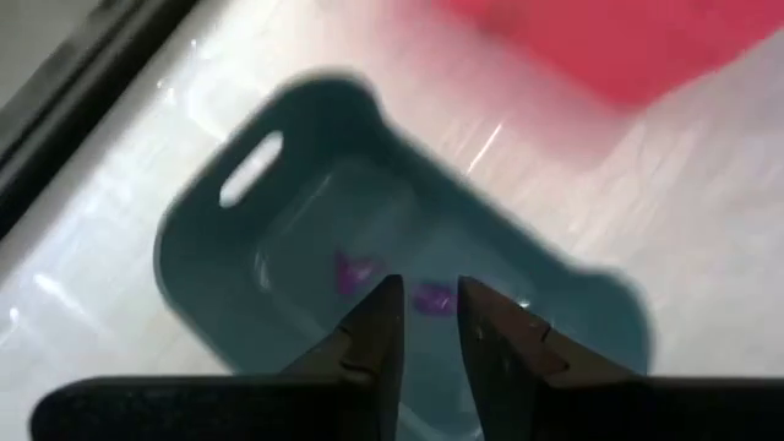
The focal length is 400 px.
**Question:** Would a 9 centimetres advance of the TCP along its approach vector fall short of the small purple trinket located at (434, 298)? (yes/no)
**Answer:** No

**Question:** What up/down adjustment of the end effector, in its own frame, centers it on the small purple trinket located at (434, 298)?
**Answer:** Down 3.8 centimetres

